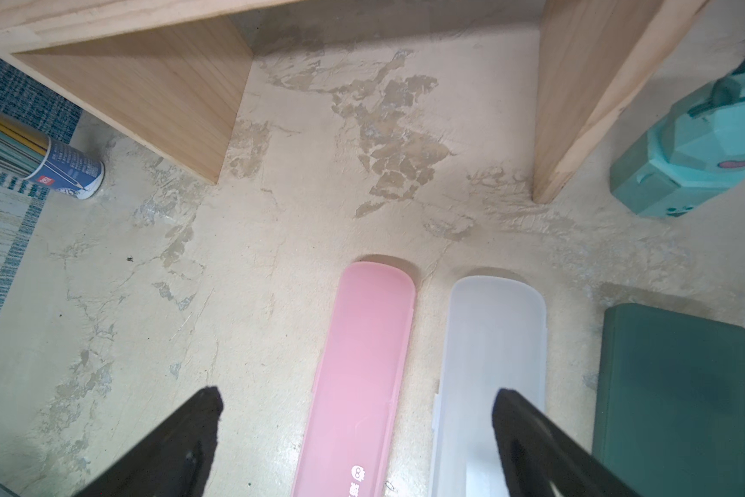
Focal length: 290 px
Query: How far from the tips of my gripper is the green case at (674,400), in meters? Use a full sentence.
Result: The Euclidean distance from the gripper fingertips to the green case at (674,400) is 0.241m.
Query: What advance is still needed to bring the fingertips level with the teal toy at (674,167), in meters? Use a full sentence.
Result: The teal toy at (674,167) lies ahead of the gripper tips, along the gripper axis, by 0.134m.
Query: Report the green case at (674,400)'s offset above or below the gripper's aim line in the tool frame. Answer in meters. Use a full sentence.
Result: The up/down move of the end effector in its own frame that lines it up with the green case at (674,400) is 0.087m down.
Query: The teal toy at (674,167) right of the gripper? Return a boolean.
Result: True
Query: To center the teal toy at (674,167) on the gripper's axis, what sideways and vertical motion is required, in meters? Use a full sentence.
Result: In the gripper frame, pointing the fingers straight at the teal toy at (674,167) calls for a shift of 0.212m right and 0.044m up.
